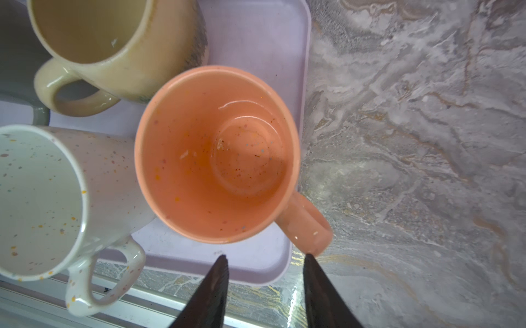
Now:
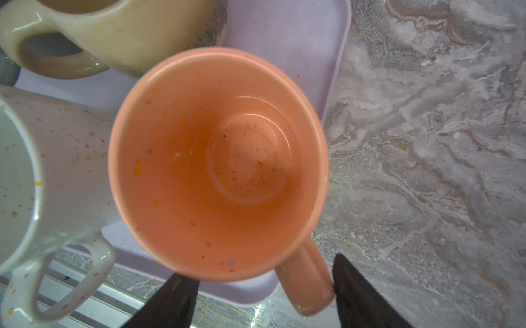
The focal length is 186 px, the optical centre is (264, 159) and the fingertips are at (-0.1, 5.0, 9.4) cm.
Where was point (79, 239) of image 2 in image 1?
[116, 240]
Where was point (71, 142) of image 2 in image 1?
[101, 160]
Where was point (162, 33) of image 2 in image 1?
[158, 63]
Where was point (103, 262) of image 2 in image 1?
[136, 260]
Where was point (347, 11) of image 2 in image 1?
[307, 13]
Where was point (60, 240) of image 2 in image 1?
[103, 240]
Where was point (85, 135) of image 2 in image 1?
[110, 154]
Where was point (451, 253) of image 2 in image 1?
[442, 206]
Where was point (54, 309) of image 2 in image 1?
[106, 297]
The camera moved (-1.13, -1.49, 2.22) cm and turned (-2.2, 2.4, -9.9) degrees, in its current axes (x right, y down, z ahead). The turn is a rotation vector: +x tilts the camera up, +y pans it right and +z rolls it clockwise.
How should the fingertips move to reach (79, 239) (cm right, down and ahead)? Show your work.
In image 1: (116, 240)
Lens distortion: small
With the camera's turn undone = (116, 240) rotated by (2.2, -2.4, 9.9) degrees = (93, 207)
Shift in y = 207 − 239 = -32 px
Pixels from centre = 207 − 159 = 48 px
Depth = (focal length × move down − pixels from centre × move ahead) / shift = (186 × (-1.49) − 48 × 2.22) / (-32) = (-277.14 − 106.56) / (-32) = -383.7 / (-32) = 12.0 cm
Right of the camera ≈ -12.0 cm
Down from the camera ≈ 4.8 cm
Offset = (right, down, depth) − fingertips = (-12.0, 4.8, 12.0) − (-0.1, 5.0, 9.4) = (-11.9, -0.2, 2.6) cm
Between the fingers? no
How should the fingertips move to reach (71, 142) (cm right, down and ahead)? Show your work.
In image 1: (101, 160)
Lens distortion: small, but non-square pixels can throw off triangulation
Estimated depth ≈ 9.6 cm
Right of the camera = (x − centre x) × depth / focal length = (71 − 264) × 9.6 / 186 = -10.0 cm
Down from the camera = (y − centre y) × depth / focal length = (142 − 159) × 9.6 / 186 = -0.9 cm
Offset = (right, down, depth) − fingertips = (-10.0, -0.9, 9.6) − (-0.1, 5.0, 9.4) = (-9.9, -5.9, 0.2) cm
Between the fingers? no
